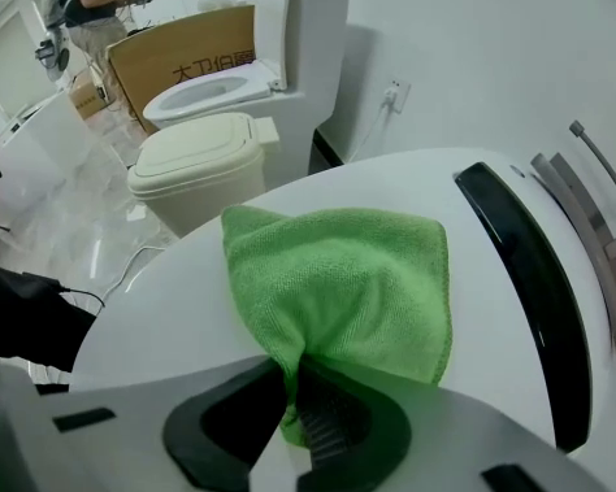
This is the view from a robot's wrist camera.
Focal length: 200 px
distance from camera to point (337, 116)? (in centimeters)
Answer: Approximately 71.7 centimeters.
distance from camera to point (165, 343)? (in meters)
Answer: Maybe 0.114 meters.
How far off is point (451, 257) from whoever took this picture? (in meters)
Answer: Looks like 0.130 meters.
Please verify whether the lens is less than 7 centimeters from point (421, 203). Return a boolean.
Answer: false
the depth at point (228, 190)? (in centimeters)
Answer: Around 34.6 centimeters.
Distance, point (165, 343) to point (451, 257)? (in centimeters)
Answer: Somewhere around 22.4 centimeters.
